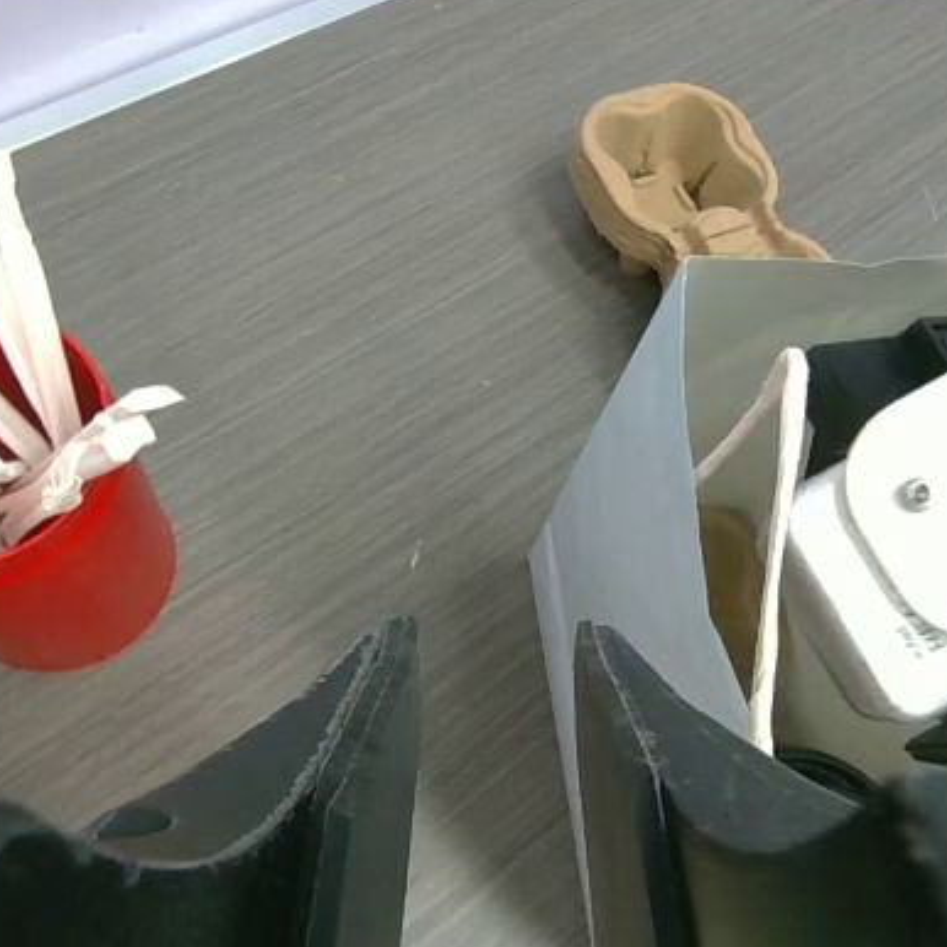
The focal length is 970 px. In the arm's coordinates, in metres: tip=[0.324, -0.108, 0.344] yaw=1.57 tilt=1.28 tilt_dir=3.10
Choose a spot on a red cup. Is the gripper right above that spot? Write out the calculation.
Red cup: at (79, 590)
Where the gripper would land: (399, 832)
Error right in the image ≈ -0.130 m
Error up in the image ≈ 0.078 m
Image right, in the arm's axes = (cos(yaw), sin(yaw)) = (cos(1.57), sin(1.57)) = (0.001, 1.000)
Image up, in the arm's axes = (-sin(yaw), cos(yaw)) = (-1.000, 0.001)
Move = error right * image right + error up * image up = -0.130 * (0.001, 1.000) + 0.078 * (-1.000, 0.001) = (-0.078, -0.130) m
Target = tip + move = (0.324, -0.108) + (-0.078, -0.130) = (0.246, -0.238) m
Distance to move = sqrt((-0.078)^2 + (-0.130)^2) = 0.152 m
Lined up (within 0.02 m)? 0.152 >= 0.02, so no
